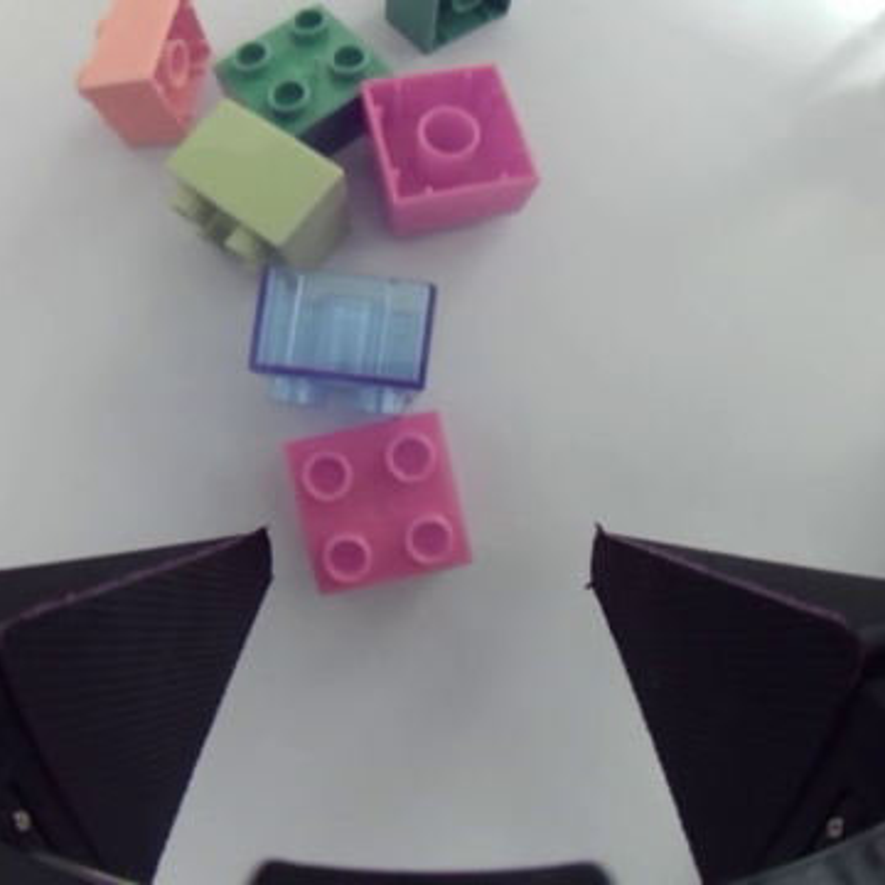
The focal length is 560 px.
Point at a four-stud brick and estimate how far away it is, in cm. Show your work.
Location: (382, 500)
Edges: (298, 519), (454, 486)
Apparent size = sqrt((454 - 298)^2 + (519 - 486)^2) = 159 px
True size ≈ 3.1 cm
Depth = focal length * true size / apparent size = 560 * 3.1 / 159 = 10.9 cm
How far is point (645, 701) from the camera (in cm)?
7.8
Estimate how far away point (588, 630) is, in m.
0.13
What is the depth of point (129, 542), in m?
0.12
